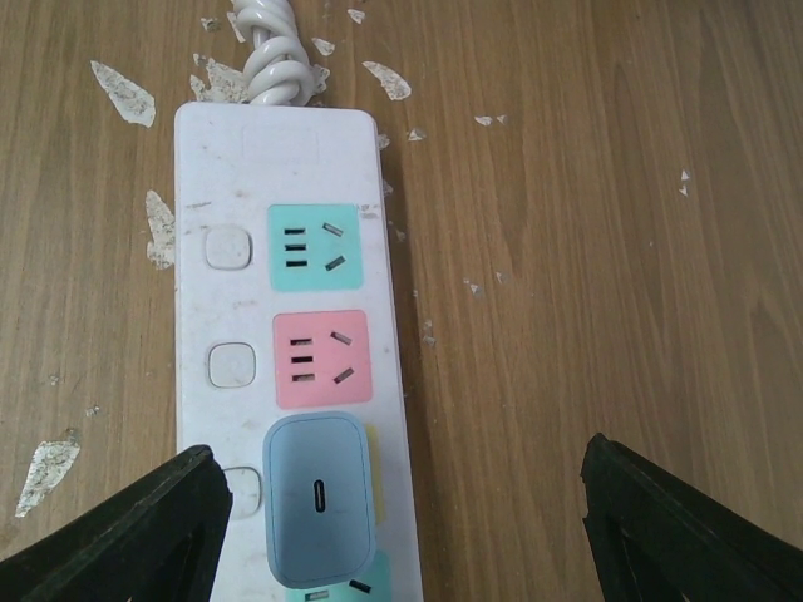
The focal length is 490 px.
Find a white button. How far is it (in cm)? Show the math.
Pixel: (226, 246)
Endpoints: (205, 247), (251, 247)
Size in pixels = 251 - 205 = 46 px
Actual size: about 1.6 cm
Depth = focal length * actual size / size in pixels = 490 * 1.6 / 46 = 17.0 cm
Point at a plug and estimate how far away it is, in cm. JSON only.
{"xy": [324, 502], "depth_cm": 12.6}
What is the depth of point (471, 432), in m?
0.21
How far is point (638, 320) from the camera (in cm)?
24.8
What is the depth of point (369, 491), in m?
0.13
